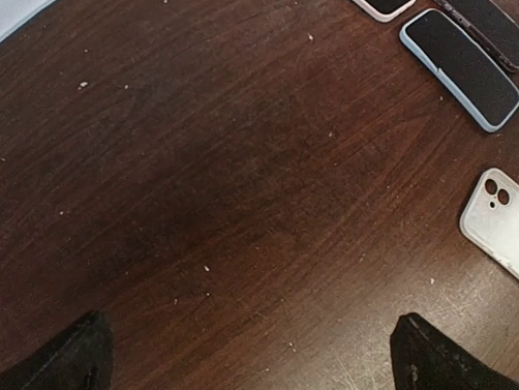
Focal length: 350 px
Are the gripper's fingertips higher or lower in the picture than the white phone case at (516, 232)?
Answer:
lower
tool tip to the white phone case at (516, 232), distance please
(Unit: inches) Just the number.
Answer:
12.2
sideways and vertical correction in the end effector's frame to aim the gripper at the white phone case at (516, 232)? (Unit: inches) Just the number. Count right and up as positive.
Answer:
(10.1, -3.5)
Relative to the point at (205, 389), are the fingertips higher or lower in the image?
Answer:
higher
